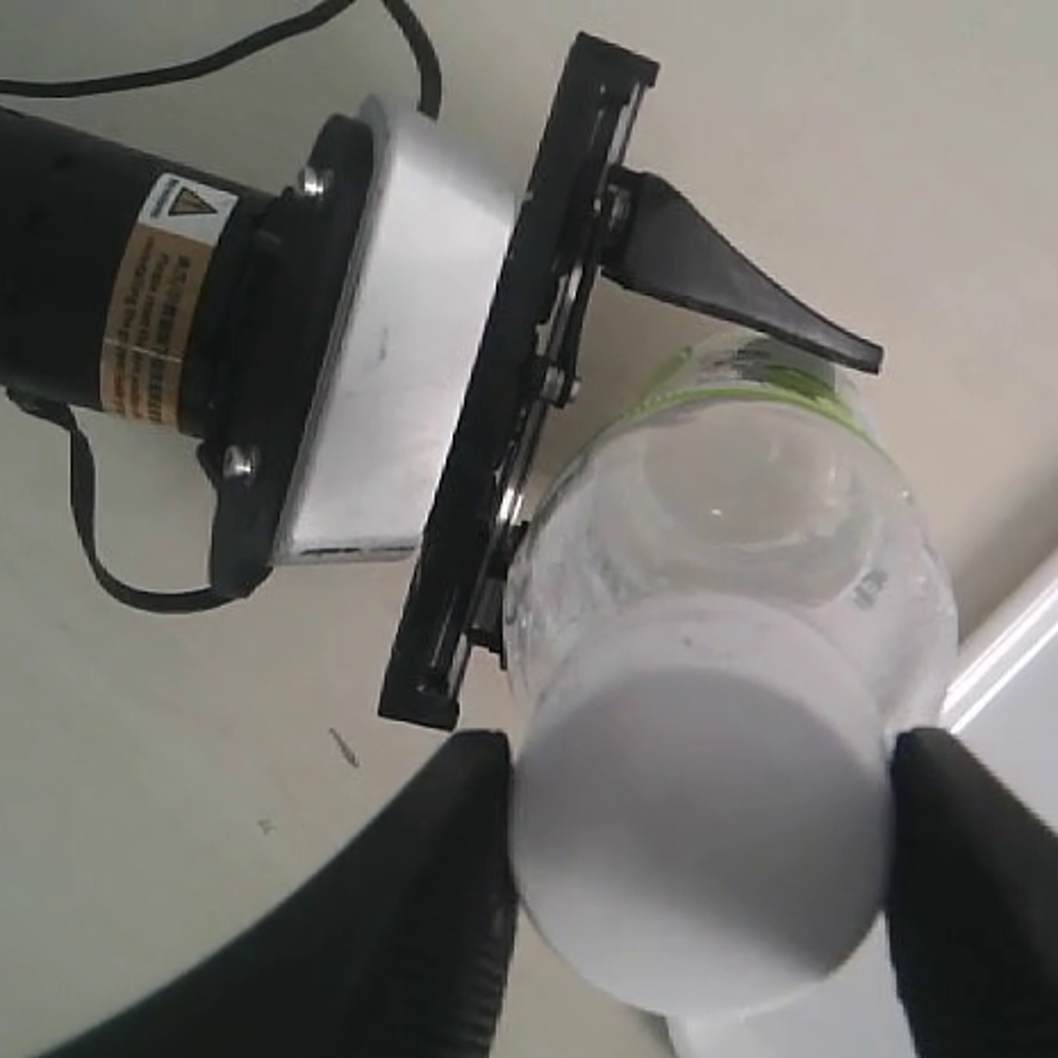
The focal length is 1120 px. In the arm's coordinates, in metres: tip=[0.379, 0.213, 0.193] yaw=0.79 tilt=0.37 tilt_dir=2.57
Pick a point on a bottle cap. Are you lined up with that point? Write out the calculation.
Bottle cap: pixel (699, 845)
Spot straight below the gripper: (704, 818)
Error right in the picture: about 0.001 m
Error up in the picture: about 0.004 m
Picture right, in the arm's axes = (cos(yaw), sin(yaw)) = (cos(0.79), sin(0.79)) = (0.704, 0.710)
Picture up, in the arm's axes = (-sin(yaw), cos(yaw)) = (-0.710, 0.704)
Move = error right * picture right + error up * picture up = 0.001 * (0.704, 0.710) + 0.004 * (-0.710, 0.704) = (-0.002, 0.004) m
Target = tip + move = (0.379, 0.213) + (-0.002, 0.004) = (0.377, 0.217) m
Distance to move = sqrt((-0.002)^2 + 0.004^2) = 0.004 m
Lined up (within 0.02 m)? 0.004 < 0.02, so yes
